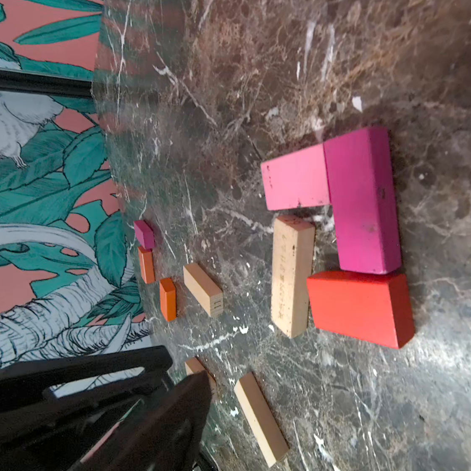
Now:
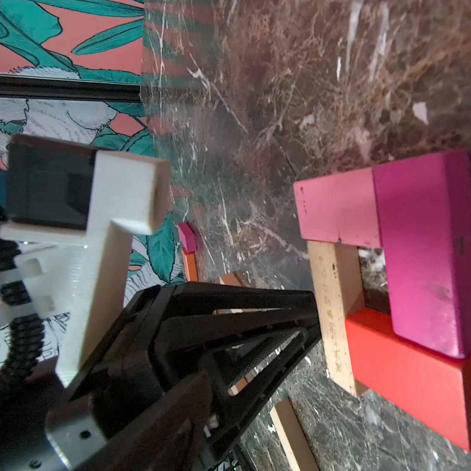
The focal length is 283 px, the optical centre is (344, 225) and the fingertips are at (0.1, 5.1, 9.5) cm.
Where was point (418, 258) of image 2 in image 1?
[355, 206]
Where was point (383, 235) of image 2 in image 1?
[331, 194]
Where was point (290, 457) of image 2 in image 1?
[256, 429]
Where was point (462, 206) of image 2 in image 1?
[382, 164]
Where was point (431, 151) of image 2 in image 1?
[363, 128]
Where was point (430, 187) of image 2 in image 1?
[361, 151]
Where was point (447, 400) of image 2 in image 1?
[380, 312]
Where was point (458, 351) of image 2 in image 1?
[383, 269]
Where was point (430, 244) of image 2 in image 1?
[362, 194]
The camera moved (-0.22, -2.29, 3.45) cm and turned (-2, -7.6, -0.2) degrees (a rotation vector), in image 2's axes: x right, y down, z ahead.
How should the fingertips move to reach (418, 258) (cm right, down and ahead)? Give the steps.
Same point in image 1: (355, 206)
Lens distortion: small
Without the rotation = (355, 206) rotated by (2, 7.6, 0.2) degrees = (393, 196)
Disparity in y = 196 - 258 = -62 px
Pixels from centre = 196 - 225 = -29 px
Depth = (focal length · move down - pixels from centre · move ahead) / disparity = (283 · (-2.29) - (-29) · 3.45) / (-62) = (-648.07 - (-100.05)) / (-62) = -548.02 / (-62) = 8.8 cm
Right of the camera = (x - centre x) · depth / focal length = (418 - 344) · 8.8 / 283 = 2.3 cm
Down from the camera = (y - centre y) · depth / focal length = (258 - 225) · 8.8 / 283 = 1.0 cm
Offset = (right, down, depth) - fingertips = (2.3, 1.0, 8.8) - (0.1, 5.1, 9.5) = (2.2, -4.1, -0.7) cm
Between the fingers? no
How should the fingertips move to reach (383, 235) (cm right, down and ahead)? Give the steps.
Same point in image 1: (331, 194)
Lens distortion: small
Without the rotation = (331, 194) rotated by (2, 7.6, 0.2) degrees = (369, 184)
Disparity in y = 184 - 235 = -51 px
Pixels from centre = 184 - 225 = -41 px
Depth = (focal length · move down - pixels from centre · move ahead) / disparity = (283 · (-2.29) - (-41) · 3.45) / (-51) = (-648.07 - (-141.45)) / (-51) = -506.62 / (-51) = 9.9 cm
Right of the camera = (x - centre x) · depth / focal length = (383 - 344) · 9.9 / 283 = 1.4 cm
Down from the camera = (y - centre y) · depth / focal length = (235 - 225) · 9.9 / 283 = 0.3 cm
Offset = (right, down, depth) - fingertips = (1.4, 0.3, 9.9) - (0.1, 5.1, 9.5) = (1.3, -4.8, 0.4) cm
Between the fingers? no
